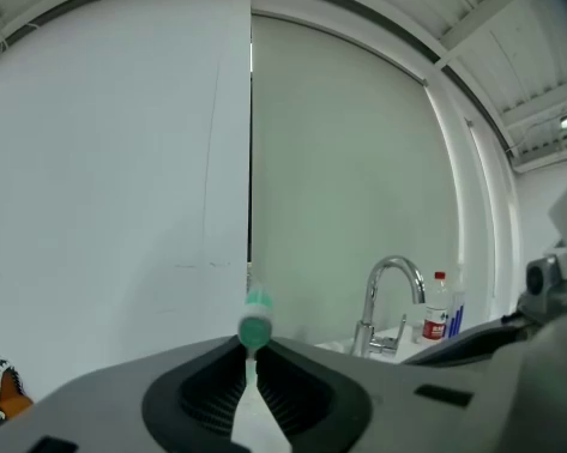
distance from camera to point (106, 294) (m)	0.25
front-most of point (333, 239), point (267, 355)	point (267, 355)
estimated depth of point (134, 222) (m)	0.30
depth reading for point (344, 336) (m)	0.60
